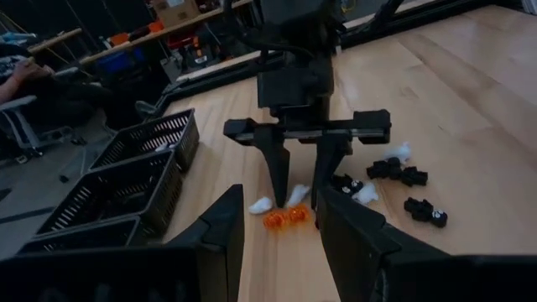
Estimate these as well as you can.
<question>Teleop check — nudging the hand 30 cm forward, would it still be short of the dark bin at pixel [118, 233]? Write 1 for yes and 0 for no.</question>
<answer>0</answer>
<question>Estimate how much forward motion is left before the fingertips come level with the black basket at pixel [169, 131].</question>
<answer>The black basket at pixel [169, 131]: 35.3 cm.</answer>
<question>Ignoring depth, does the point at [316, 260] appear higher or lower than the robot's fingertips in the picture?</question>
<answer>In the picture, the point at [316, 260] appears lower than the robot's fingertips.</answer>
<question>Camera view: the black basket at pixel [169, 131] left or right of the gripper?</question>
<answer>Left, that's it.</answer>
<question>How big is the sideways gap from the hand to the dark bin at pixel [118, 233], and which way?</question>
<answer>Approximately 16.8 cm to the left.</answer>
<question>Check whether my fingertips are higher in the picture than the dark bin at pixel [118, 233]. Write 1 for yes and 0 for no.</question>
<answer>1.</answer>
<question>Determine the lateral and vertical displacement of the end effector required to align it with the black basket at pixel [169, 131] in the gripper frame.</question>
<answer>Move 18.6 cm to the left and 6.7 cm down.</answer>
